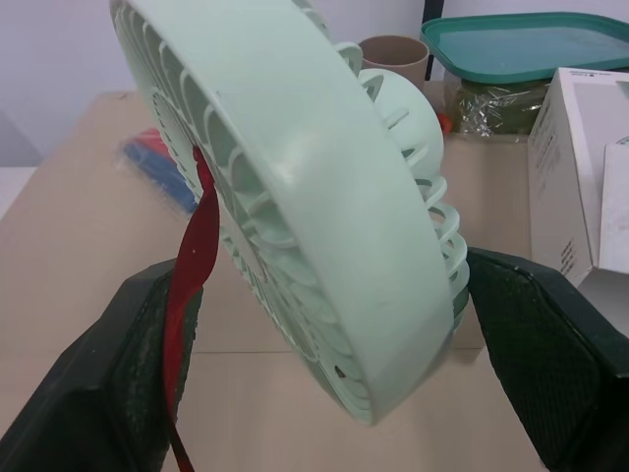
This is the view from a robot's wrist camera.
Q: The spot at (515, 106) — depth, in inches? Format: JSON
A: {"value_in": 16.3}
Q: Where along the depth axis is the spot at (449, 326), counting from the camera, in inches? Format: JSON
A: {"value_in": 2.8}
Q: Compared to the spot at (554, 431), how much farther from the lens is the spot at (611, 140), in inches? Format: JSON
A: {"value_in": 9.0}
Q: From where this photo was taken, how far away is the spot at (377, 311), in inches? Format: JSON
A: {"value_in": 2.5}
Q: Of the spot at (342, 340) and the spot at (563, 99), which is a longer way from the camera? Format: JSON
A: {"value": "spot at (563, 99)"}
Q: How far do you reckon the spot at (449, 326) is from the spot at (342, 340), in inches? Format: JSON
A: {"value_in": 0.9}
